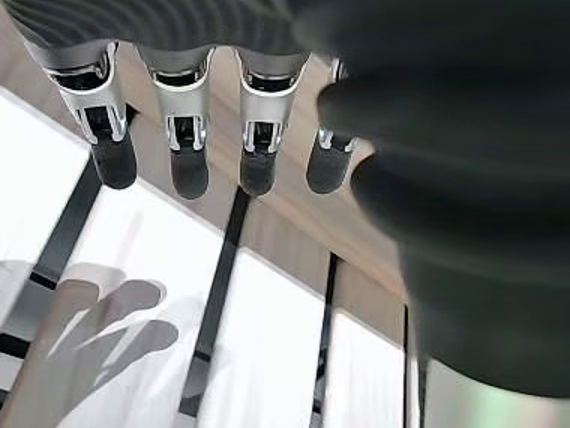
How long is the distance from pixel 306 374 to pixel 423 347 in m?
0.223

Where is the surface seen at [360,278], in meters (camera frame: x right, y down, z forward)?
(0.057, 0.049, 0.360)

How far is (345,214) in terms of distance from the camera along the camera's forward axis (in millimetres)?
334

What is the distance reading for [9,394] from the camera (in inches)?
6.95

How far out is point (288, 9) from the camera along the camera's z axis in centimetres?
6.8

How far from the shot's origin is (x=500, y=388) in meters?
0.079

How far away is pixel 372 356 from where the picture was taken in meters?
0.335

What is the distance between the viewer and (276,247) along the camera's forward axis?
0.319 meters

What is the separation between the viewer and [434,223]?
71mm

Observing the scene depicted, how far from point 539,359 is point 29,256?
203 millimetres

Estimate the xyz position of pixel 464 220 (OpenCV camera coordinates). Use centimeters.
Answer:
(2.5, 0.1, 7.0)

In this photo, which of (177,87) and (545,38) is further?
(177,87)

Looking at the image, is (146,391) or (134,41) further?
(146,391)

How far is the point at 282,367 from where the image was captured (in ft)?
0.929

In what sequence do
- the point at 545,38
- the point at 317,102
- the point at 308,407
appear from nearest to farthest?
the point at 545,38 → the point at 317,102 → the point at 308,407

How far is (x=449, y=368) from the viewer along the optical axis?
0.273ft

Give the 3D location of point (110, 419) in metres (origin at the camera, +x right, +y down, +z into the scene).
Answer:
(-0.081, 0.095, 0.200)

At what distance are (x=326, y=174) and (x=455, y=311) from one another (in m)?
0.100

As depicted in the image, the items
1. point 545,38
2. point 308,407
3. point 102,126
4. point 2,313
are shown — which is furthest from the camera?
point 308,407

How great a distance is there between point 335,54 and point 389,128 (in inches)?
0.49

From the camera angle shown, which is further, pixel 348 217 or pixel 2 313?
pixel 348 217

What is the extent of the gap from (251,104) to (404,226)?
0.302ft
